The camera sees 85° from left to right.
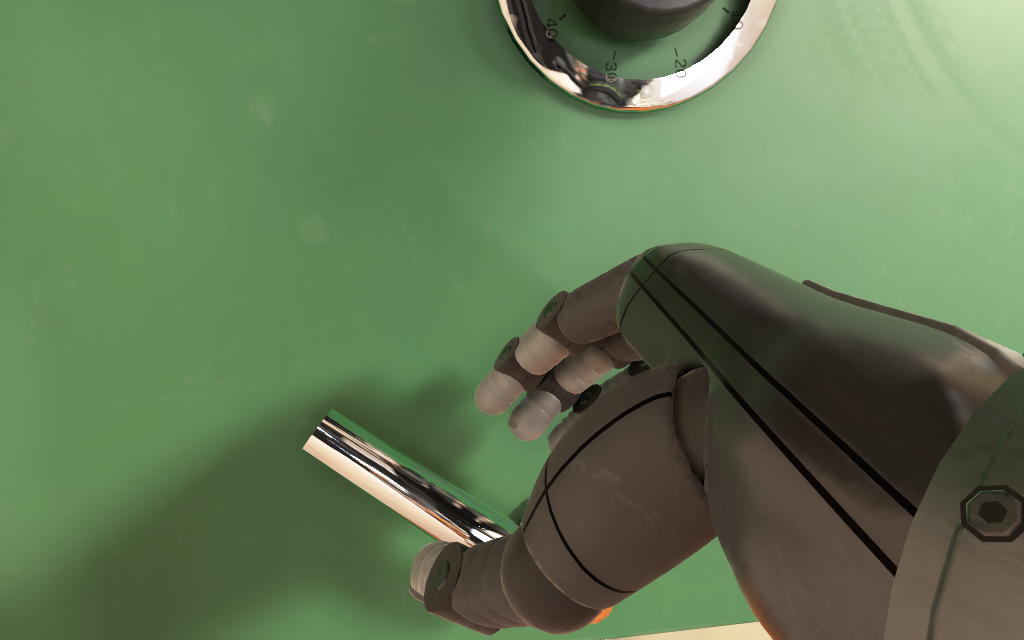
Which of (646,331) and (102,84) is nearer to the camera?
(646,331)

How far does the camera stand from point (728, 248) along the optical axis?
20.8cm

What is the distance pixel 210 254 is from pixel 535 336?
0.398 ft

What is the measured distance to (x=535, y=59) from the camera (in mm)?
185

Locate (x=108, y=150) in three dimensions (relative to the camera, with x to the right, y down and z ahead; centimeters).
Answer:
(-13.4, -5.6, 18.4)

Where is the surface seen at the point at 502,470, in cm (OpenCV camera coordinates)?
(-0.4, 5.9, 21.9)

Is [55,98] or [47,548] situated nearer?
[55,98]

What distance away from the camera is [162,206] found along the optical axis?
7.43 inches

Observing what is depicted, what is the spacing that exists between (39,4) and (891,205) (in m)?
0.298

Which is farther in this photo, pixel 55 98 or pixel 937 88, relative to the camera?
pixel 937 88

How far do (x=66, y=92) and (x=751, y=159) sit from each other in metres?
0.232

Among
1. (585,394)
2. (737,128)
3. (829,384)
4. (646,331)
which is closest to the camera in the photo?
(829,384)

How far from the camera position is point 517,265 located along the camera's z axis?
203 millimetres

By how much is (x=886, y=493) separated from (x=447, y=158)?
0.170 metres

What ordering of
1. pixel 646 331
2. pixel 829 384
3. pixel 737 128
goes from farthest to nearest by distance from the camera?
pixel 737 128 → pixel 646 331 → pixel 829 384

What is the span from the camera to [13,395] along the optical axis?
0.649ft

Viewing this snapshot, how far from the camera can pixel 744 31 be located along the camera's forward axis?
0.187m

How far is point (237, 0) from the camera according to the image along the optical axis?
178 millimetres

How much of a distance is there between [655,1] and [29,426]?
256mm

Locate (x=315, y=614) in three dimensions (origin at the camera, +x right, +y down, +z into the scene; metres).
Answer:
(-0.080, 0.120, 0.226)

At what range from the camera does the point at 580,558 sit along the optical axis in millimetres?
81

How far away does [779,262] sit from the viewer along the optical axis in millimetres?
211

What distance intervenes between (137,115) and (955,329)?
0.221 m
